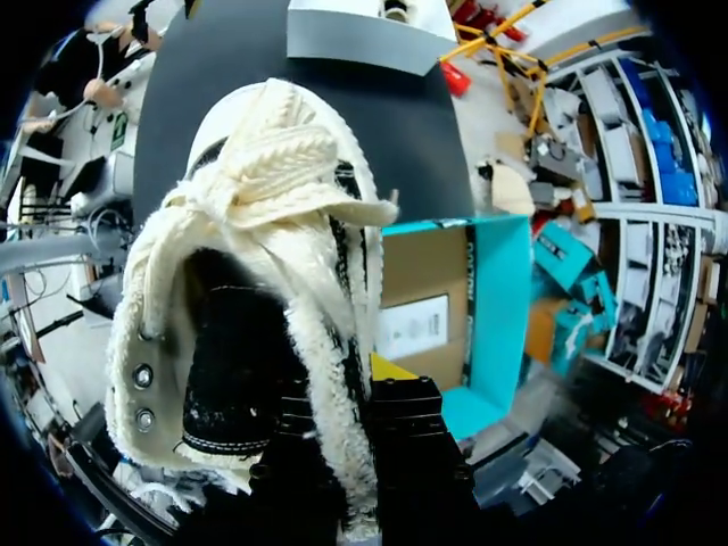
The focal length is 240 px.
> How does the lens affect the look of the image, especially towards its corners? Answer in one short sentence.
The fisheye lens bends the scene and leaves the corners dark.
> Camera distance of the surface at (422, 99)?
Around 0.397 metres.
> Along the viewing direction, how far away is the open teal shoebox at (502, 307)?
Around 0.382 metres.
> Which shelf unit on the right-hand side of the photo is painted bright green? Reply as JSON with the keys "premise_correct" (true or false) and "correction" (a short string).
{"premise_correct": false, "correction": "The shelf unit on the right is white or pale grey, not bright green."}
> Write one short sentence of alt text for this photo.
A wide-angle view of a cream and black shoe with thick laces held up close, above an open teal box in a cluttered workspace.
